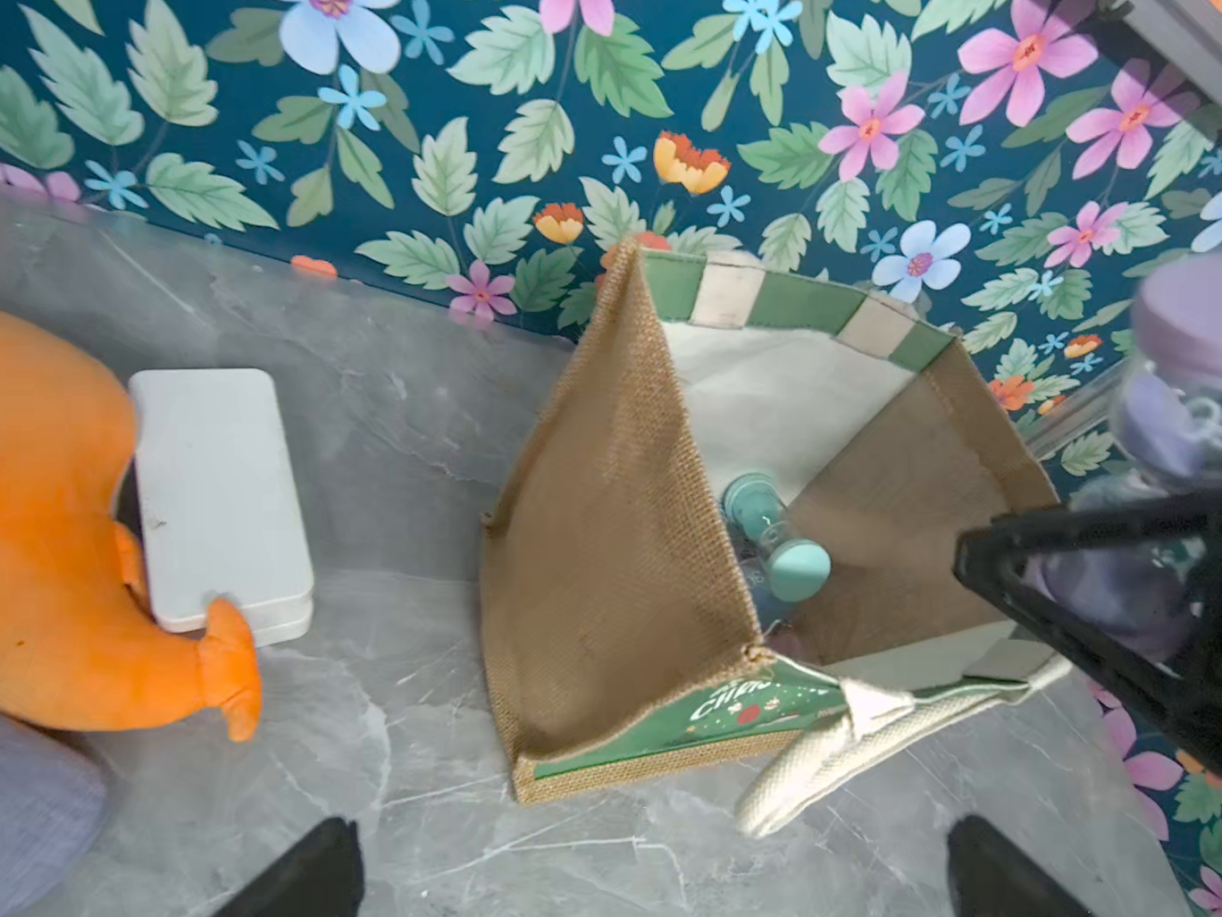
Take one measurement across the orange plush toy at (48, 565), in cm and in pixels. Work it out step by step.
True size ≈ 16.6 cm
Edges: (48, 333), (48, 727)
Size in the image = 727 - 333 = 394 px
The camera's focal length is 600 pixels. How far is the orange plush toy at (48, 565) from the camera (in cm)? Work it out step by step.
Depth = focal length · true size / size in the image = 600 · 16.6 / 394 = 25.3 cm
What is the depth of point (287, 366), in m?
0.418
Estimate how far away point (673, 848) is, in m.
0.382
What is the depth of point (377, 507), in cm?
40.0
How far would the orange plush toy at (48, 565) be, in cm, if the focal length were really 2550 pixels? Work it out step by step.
Depth = focal length · true size / size in the image = 2550 · 16.6 / 394 = 107.4 cm
